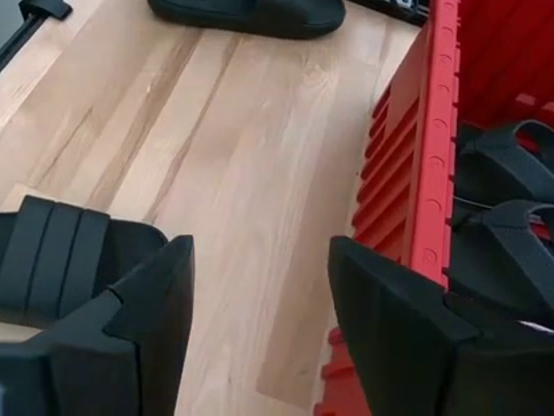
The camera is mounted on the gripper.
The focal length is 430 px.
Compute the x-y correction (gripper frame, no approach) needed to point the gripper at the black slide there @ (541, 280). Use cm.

Go 28.8 centimeters right and 17.0 centimeters down.

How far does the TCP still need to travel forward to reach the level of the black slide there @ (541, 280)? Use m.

0.241 meters more.

